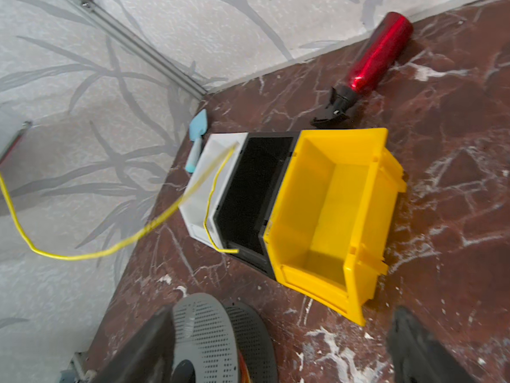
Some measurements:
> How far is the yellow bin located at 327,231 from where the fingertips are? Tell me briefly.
Roughly 301 millimetres.
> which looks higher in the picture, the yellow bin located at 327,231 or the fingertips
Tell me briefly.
The yellow bin located at 327,231 is higher in the picture.
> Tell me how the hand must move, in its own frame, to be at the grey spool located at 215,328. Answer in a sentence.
Move the gripper 73 millimetres left, 251 millimetres down and 165 millimetres forward.
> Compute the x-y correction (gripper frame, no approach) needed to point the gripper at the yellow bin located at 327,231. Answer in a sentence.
To line the gripper up with the yellow bin located at 327,231 in its own frame, it should move 68 millimetres right and 173 millimetres down.
